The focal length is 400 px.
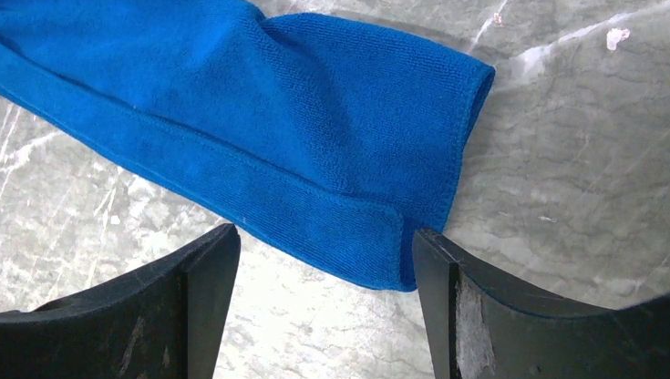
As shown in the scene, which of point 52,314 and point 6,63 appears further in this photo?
point 6,63

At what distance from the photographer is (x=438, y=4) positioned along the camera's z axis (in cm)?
19.2

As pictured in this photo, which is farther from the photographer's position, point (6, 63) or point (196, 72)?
point (6, 63)

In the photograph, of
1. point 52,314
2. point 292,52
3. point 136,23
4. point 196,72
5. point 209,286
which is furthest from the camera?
point 136,23

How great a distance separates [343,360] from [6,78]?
0.339m

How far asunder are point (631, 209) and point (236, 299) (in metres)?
0.210

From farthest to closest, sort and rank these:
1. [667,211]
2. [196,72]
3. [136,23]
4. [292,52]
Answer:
1. [136,23]
2. [196,72]
3. [292,52]
4. [667,211]

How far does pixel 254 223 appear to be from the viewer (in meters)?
0.223

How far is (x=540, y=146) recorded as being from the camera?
17.4 cm

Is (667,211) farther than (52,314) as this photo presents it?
Yes

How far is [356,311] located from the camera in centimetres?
21.1

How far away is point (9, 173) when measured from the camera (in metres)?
0.340

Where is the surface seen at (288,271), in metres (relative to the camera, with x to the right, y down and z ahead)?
(-0.027, 0.047, 0.228)

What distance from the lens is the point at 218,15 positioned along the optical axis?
22.8 cm

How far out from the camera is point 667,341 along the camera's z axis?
3.7cm

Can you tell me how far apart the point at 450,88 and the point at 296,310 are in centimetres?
14.5

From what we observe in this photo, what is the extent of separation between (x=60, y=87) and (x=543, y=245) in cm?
33.1

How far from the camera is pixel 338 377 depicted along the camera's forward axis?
0.709 ft

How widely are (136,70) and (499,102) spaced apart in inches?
8.91

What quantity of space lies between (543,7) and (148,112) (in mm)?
231

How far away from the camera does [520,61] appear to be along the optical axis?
0.177 m

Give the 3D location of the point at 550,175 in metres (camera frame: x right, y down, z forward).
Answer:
(0.095, -0.006, 0.173)

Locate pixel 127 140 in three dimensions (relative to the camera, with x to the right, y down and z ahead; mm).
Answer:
(-138, -32, 262)
